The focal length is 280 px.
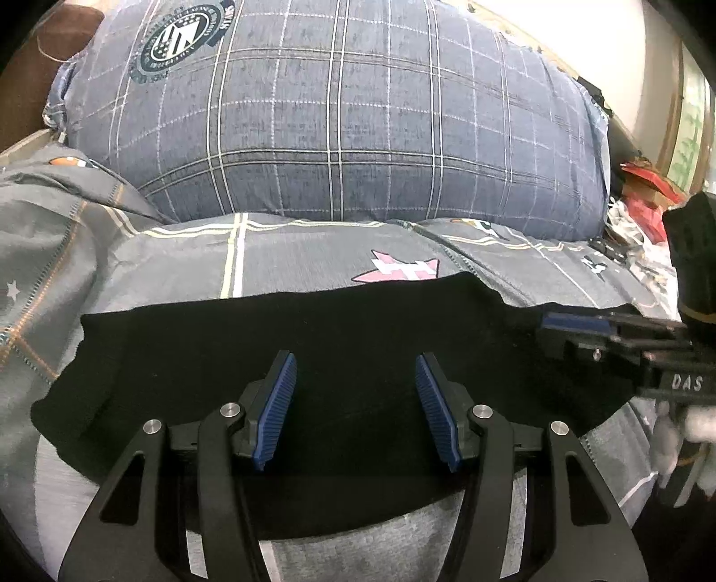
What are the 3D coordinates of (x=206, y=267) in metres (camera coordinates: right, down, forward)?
(-0.140, -0.025, 0.235)

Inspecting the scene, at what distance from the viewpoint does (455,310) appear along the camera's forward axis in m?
0.176

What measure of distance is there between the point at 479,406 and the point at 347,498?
2.65 inches

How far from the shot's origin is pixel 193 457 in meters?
0.063

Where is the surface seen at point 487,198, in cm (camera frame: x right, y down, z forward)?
(23.2, -16.7, 42.2)

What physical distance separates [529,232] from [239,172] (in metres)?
0.543

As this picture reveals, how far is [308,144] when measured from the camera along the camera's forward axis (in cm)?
31.5

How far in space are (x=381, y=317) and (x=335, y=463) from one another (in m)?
0.089

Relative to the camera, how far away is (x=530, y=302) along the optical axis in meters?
0.243

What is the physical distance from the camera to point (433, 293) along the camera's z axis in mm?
185

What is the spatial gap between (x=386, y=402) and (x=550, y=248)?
0.467 m

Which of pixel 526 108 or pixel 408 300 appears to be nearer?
pixel 408 300

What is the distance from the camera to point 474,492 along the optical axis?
1.87 inches

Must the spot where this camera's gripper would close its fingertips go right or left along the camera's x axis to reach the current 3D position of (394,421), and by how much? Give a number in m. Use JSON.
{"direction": "right", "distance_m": 0.019}

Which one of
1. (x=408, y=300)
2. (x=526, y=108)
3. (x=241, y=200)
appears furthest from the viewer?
(x=526, y=108)

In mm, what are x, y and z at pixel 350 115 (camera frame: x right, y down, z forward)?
(-5, -238, 313)

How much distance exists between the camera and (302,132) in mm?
306

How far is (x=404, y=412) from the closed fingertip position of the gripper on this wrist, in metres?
0.033

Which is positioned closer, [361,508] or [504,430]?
[504,430]

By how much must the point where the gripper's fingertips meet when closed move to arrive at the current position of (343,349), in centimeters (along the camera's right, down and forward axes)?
(-0.5, -0.5, 1.4)

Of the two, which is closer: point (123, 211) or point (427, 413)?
point (427, 413)

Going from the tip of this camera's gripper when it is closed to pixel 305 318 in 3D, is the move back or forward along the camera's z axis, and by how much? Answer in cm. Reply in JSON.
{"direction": "forward", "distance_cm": 2.6}

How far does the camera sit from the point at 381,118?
1.064ft

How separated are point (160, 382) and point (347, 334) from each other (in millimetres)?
106

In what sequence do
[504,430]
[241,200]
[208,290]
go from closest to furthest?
1. [504,430]
2. [208,290]
3. [241,200]

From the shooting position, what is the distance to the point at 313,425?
111 millimetres

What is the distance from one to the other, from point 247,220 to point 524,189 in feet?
1.587
